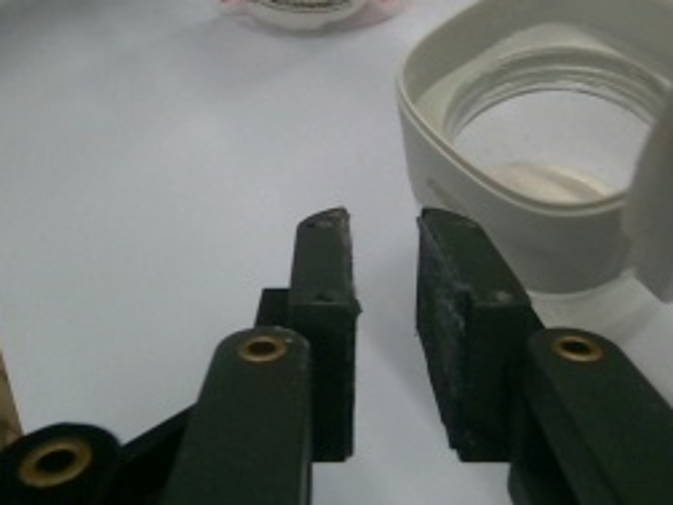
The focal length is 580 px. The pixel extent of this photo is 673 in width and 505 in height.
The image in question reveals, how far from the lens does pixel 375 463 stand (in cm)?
20.0

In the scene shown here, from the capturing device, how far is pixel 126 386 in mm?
240

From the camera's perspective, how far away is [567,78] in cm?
17.4

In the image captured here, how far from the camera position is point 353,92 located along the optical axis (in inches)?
11.86

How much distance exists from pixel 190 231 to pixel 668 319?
20.2 cm

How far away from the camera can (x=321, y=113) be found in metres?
0.298

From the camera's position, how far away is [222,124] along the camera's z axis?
311 millimetres

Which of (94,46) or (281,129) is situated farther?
(94,46)

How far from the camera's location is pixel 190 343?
9.57 inches

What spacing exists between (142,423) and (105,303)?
0.064 meters

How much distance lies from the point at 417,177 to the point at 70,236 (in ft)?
0.674

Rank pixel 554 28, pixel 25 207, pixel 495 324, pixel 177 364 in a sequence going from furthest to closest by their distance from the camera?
pixel 25 207
pixel 177 364
pixel 554 28
pixel 495 324

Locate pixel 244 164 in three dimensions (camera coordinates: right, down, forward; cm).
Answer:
(-4.6, -4.5, 29.1)

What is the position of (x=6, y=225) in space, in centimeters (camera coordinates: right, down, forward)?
(-17.6, -1.4, 30.8)

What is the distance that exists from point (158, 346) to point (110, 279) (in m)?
0.048

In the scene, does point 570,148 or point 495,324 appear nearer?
point 495,324

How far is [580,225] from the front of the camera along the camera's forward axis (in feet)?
0.398

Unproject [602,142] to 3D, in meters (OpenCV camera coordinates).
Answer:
(0.115, -0.047, 0.248)

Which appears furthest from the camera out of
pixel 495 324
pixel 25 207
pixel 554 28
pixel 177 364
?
pixel 25 207

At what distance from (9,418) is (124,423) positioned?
0.101 metres

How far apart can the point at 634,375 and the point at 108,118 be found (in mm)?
331

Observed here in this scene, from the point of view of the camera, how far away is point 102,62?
367 mm

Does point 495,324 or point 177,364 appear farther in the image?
point 177,364
